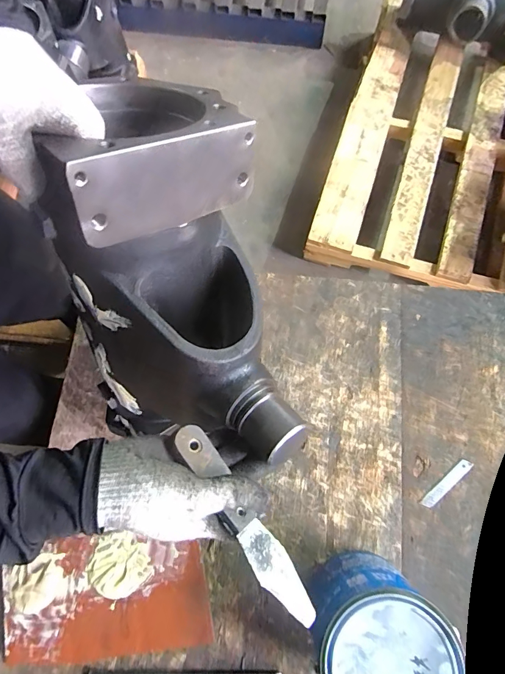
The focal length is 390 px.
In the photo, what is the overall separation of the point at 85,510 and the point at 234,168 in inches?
11.27

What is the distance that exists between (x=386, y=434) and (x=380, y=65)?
125.5 cm

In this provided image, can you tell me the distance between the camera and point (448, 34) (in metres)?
1.229

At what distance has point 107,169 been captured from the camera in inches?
10.53

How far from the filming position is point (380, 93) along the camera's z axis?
1278 millimetres

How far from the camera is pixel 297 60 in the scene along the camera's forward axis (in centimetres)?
147.5

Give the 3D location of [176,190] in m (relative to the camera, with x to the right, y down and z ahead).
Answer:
(-0.060, -0.116, 0.310)

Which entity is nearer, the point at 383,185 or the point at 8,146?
the point at 8,146

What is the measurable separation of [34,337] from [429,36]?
1.768m

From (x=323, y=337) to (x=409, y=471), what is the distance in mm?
255

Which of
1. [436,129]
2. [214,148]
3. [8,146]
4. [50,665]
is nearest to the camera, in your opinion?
[8,146]

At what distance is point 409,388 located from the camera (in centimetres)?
65.8

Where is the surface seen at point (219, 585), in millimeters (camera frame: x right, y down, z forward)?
(-50, 378, 595)

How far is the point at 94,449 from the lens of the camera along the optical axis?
299 mm

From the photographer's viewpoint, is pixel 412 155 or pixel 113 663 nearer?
pixel 113 663

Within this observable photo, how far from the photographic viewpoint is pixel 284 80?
4.816ft

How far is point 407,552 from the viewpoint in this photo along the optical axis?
0.596 meters

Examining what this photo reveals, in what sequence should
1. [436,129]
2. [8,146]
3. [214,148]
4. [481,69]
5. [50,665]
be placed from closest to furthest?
[8,146], [214,148], [50,665], [436,129], [481,69]

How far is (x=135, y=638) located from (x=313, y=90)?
64.44 inches

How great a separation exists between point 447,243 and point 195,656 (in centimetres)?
112.5

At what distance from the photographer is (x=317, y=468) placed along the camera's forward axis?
630 millimetres

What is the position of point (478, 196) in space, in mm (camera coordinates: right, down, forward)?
(667, -415, 1156)

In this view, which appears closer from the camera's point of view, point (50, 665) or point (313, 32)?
point (50, 665)
